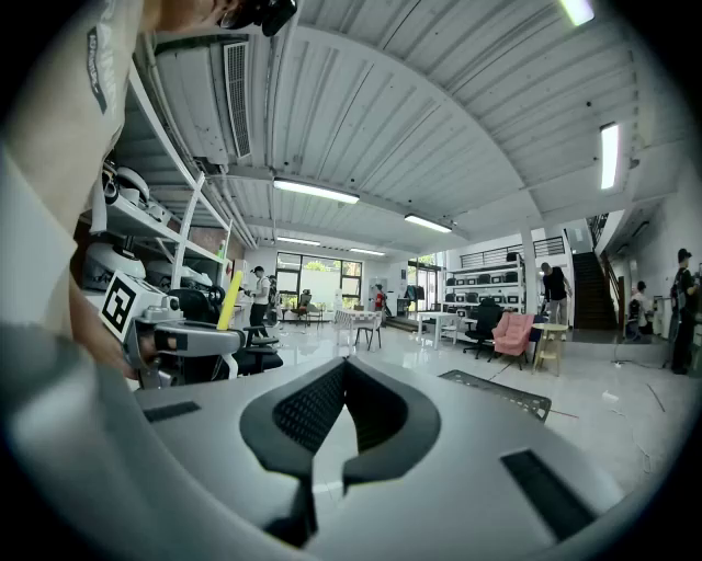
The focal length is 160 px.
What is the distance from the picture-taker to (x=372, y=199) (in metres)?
2.70

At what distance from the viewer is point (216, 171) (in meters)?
1.60

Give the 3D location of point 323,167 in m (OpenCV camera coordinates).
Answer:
(-0.380, -1.574, 2.084)

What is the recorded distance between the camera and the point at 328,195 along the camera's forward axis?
2.17 meters

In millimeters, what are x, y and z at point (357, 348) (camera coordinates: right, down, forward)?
(151, 1494, 3290)

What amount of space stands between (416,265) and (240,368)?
5882 mm

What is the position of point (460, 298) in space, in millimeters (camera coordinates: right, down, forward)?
(2770, 529, 3693)

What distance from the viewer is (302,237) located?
4809 millimetres

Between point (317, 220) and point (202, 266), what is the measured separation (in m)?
2.73

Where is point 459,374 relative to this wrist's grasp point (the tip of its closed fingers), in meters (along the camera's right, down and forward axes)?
(0.690, 0.553, 0.731)

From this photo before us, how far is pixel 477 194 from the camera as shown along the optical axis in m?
2.21

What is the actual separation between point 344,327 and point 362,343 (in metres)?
0.85

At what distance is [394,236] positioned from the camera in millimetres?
4506

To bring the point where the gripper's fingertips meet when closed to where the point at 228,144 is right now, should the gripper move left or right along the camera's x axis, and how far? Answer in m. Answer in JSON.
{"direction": "left", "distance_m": 1.310}

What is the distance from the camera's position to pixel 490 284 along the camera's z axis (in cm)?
295.9

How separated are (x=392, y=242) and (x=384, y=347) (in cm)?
310.7

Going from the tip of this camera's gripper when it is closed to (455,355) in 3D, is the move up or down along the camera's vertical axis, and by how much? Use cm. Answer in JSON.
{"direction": "down", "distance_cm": 149.1}

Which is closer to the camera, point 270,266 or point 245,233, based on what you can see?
point 245,233

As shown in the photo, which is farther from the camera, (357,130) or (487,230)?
(487,230)

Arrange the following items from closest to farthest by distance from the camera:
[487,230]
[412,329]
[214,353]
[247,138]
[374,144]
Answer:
[214,353] → [247,138] → [374,144] → [487,230] → [412,329]

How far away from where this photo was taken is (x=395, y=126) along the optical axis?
4.461 feet

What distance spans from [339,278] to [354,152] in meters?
4.15

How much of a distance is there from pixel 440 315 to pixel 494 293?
51.97 inches

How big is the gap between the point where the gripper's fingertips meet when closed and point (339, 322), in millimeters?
3413

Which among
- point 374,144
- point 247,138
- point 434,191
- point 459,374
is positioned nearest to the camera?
point 459,374

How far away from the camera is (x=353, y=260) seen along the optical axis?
18.658 ft

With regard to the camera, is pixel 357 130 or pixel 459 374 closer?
pixel 459 374
